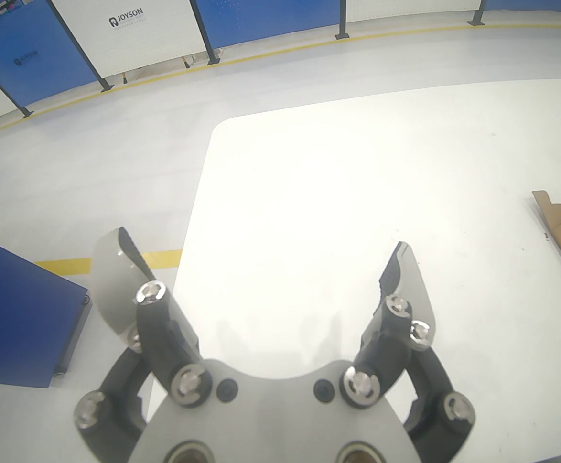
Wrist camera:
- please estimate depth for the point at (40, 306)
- roughly 91.0 cm
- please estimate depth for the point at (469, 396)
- roughly 19.4 cm
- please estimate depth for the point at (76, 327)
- roughly 110.1 cm
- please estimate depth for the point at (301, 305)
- roughly 26.7 cm
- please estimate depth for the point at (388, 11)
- roughly 229.1 cm
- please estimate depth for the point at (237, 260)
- roughly 31.5 cm
